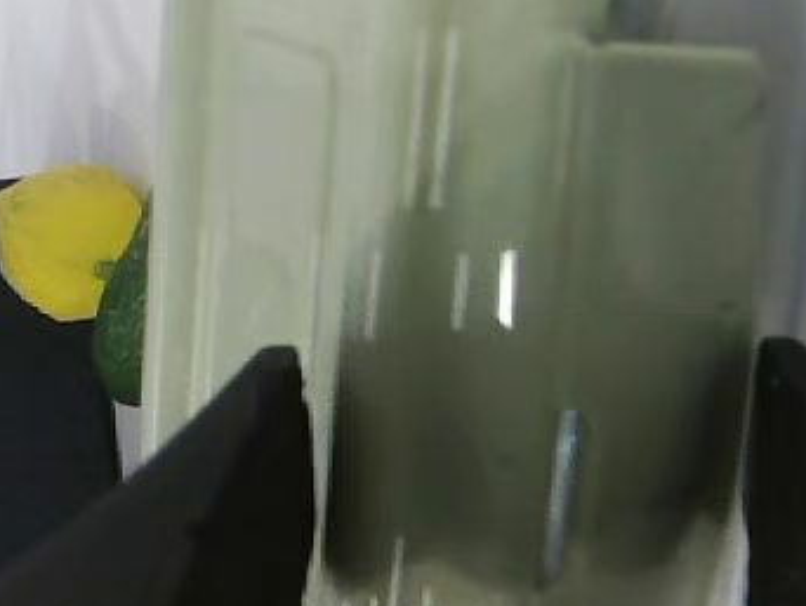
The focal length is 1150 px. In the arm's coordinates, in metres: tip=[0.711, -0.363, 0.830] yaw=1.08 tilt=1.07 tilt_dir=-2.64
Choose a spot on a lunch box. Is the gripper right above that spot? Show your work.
Lunch box: pixel (477, 246)
Where the gripper would land: (519, 422)
Offset right in the image ≈ 0.014 m, ignoring height (the point only appears left of the landing spot because of the viewpoint)
Offset up in the image ≈ 0.018 m
Image right, in the arm's axes = (cos(yaw), sin(yaw)) = (cos(1.08), sin(1.08)) = (0.471, 0.882)
Image up, in the arm's axes = (-sin(yaw), cos(yaw)) = (-0.882, 0.471)
Move = offset right × image right + offset up × image up = 0.014 × (0.471, 0.882) + 0.018 × (-0.882, 0.471) = (-0.009, 0.021) m
Target = tip + move = (0.711, -0.363) + (-0.009, 0.021) = (0.702, -0.342) m
Length of the move = √((-0.009)² + 0.021²) = 0.023 m
Lined up (within 0.02 m)? 0.023 ≥ 0.02, so no
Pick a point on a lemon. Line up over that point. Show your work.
Lemon: pixel (64, 241)
Where the gripper would land: (519, 422)
Offset right in the image ≈ -0.279 m
Offset up in the image ≈ 0.023 m
Image right, in the arm's axes = (cos(yaw), sin(yaw)) = (cos(1.08), sin(1.08)) = (0.471, 0.882)
Image up, in the arm's axes = (-sin(yaw), cos(yaw)) = (-0.882, 0.471)
Move = offset right × image right + offset up × image up = -0.279 × (0.471, 0.882) + 0.023 × (-0.882, 0.471) = (-0.152, -0.235) m
Target = tip + move = (0.711, -0.363) + (-0.152, -0.235) = (0.559, -0.598) m
Length of the move = √((-0.152)² + (-0.235)²) = 0.280 m
Lined up to begin with (within 0.02 m)? 0.280 ≥ 0.02, so no
